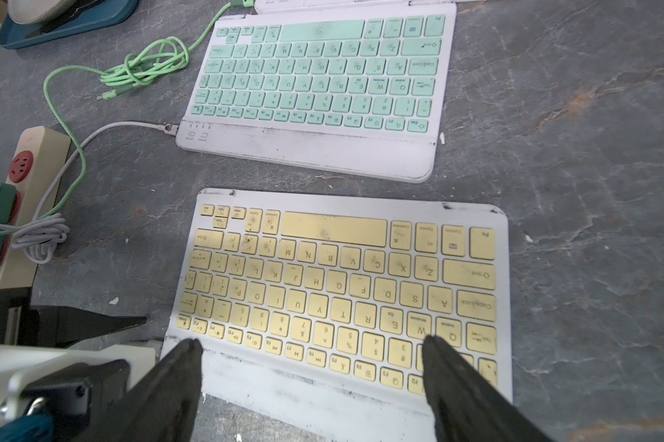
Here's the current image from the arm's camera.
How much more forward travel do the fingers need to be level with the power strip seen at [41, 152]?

I'd say 24.2 cm.

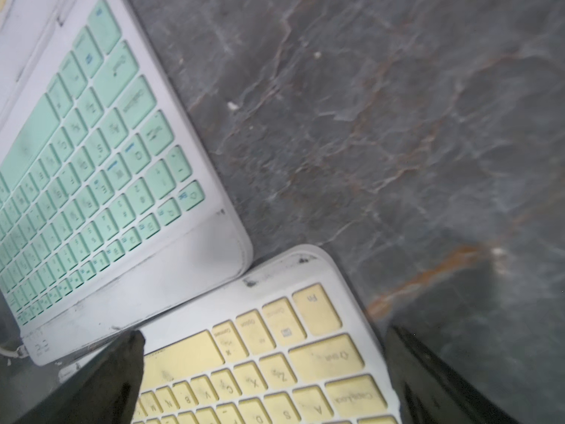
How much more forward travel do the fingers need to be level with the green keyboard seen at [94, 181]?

I'd say 6.6 cm.

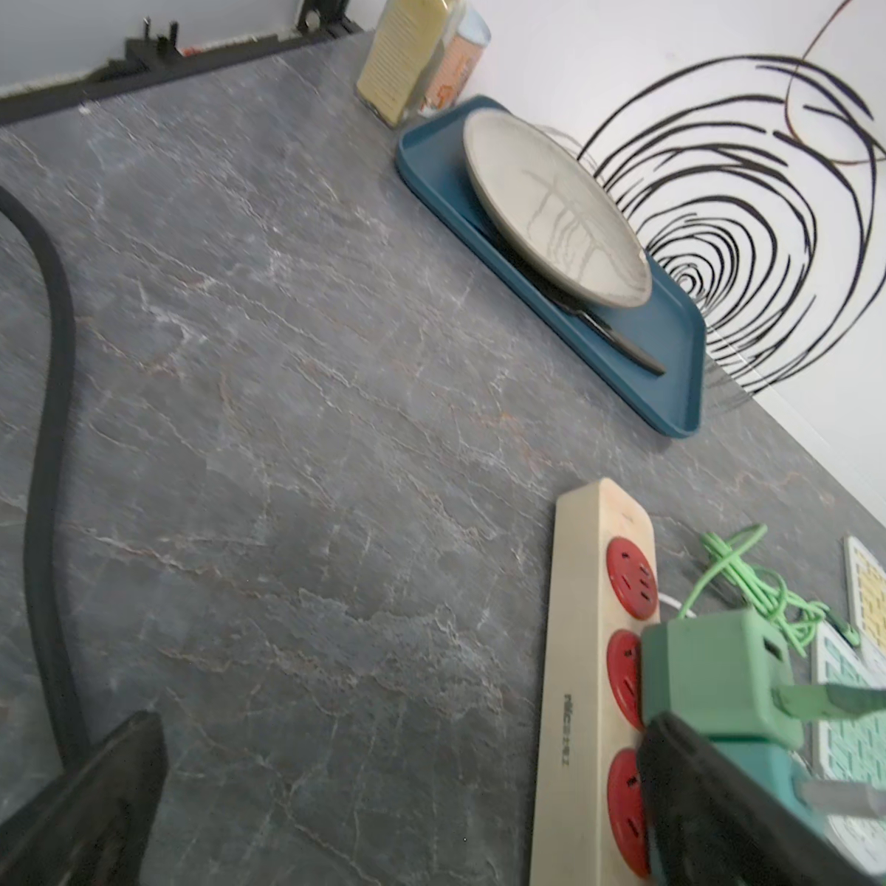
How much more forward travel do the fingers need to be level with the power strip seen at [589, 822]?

I'd say 3.3 cm.

